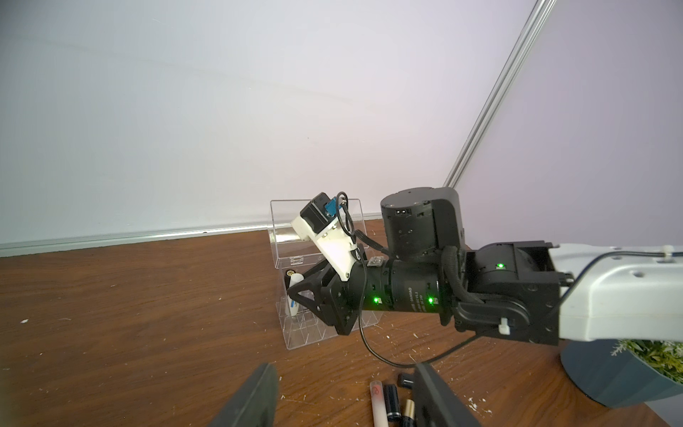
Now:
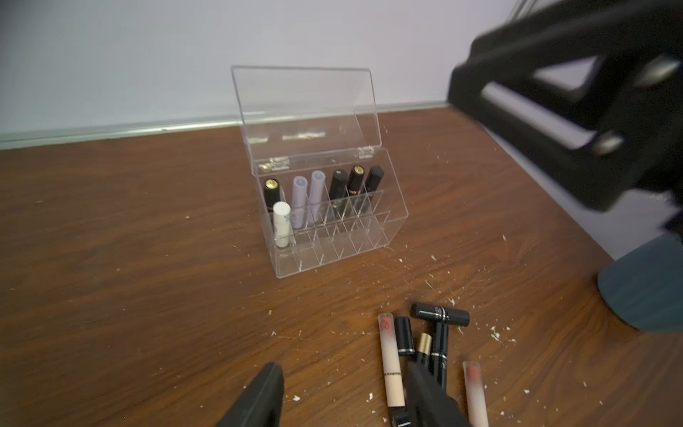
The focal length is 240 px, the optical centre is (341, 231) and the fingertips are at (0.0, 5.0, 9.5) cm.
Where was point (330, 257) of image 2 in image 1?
[330, 333]
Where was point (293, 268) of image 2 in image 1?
[300, 342]
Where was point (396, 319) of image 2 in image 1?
[385, 386]
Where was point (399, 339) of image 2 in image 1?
[387, 404]
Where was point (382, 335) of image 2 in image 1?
[373, 400]
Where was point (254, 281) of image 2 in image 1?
[269, 352]
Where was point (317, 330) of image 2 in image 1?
[318, 395]
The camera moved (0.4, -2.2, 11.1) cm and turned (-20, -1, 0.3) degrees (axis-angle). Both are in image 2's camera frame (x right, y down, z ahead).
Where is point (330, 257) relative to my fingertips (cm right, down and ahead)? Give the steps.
Match in image 1: (330, 333)
Lens distortion: small, but non-square pixels can throw off triangulation
Depth by eye ≈ 33.2 cm
Right of the camera ≈ -1.6 cm
Down from the camera ≈ 3.4 cm
Offset = (right, down, depth) − fingertips = (-1.6, 3.4, 33.2) − (0.0, 5.0, 9.5) = (-1.6, -1.6, 23.7) cm
Would closing now pinch that exact spot? no
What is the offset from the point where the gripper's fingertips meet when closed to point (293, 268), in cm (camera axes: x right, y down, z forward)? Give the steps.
Match in image 1: (300, 342)
Lens distortion: small, but non-square pixels can throw off triangulation
Depth by eye ≈ 31.5 cm
Right of the camera ≈ -6.4 cm
Down from the camera ≈ 4.5 cm
Offset = (right, down, depth) − fingertips = (-6.4, 4.5, 31.5) − (0.0, 5.0, 9.5) = (-6.4, -0.5, 22.0) cm
Would closing now pinch that exact spot? no
